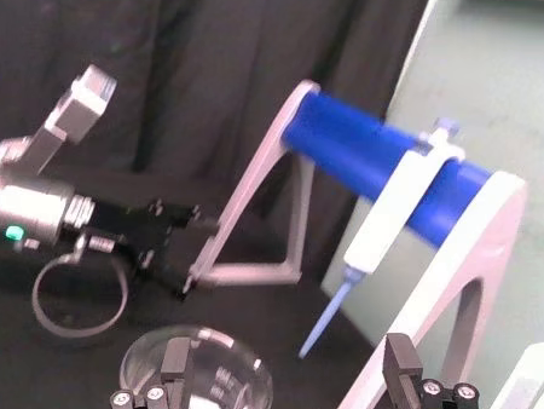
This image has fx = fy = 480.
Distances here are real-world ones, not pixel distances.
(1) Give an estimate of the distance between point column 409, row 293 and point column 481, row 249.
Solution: 61 cm.
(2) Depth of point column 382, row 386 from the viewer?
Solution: 38 cm.
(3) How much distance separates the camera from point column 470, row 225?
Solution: 35 cm.
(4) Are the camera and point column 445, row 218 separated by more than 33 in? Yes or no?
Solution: No.
